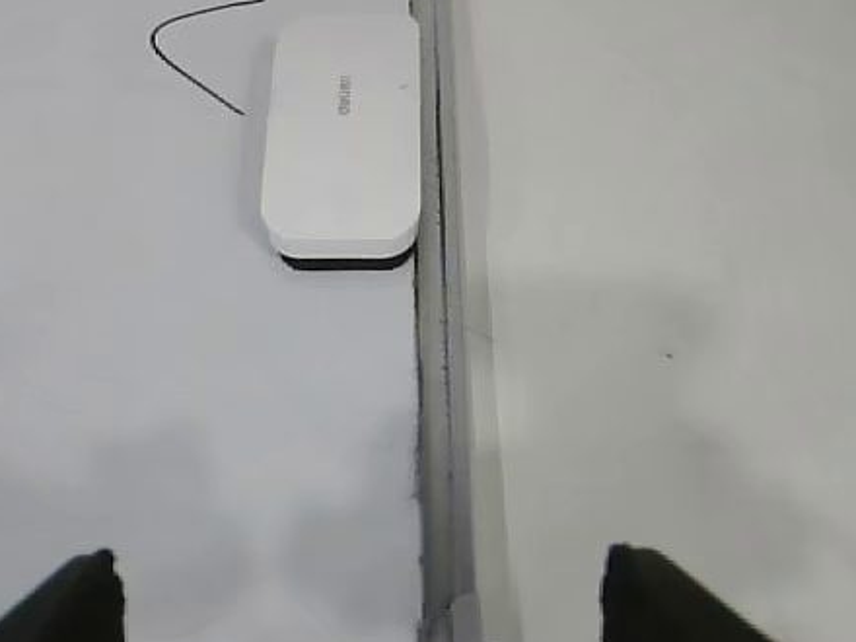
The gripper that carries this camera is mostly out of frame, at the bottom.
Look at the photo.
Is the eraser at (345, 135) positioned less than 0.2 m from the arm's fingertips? No.
